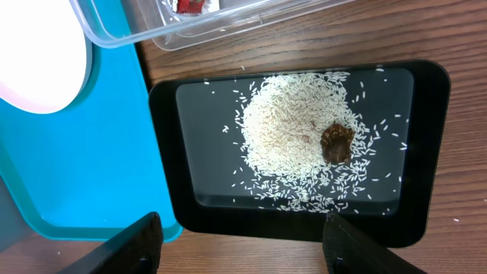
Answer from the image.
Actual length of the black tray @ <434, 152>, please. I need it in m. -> 0.274 m
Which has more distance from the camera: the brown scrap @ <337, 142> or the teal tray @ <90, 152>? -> the teal tray
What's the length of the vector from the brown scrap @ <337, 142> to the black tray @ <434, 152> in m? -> 0.080 m
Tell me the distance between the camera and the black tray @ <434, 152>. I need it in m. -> 0.213 m
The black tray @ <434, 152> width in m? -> 0.192 m
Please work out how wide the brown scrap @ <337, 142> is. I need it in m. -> 0.029 m
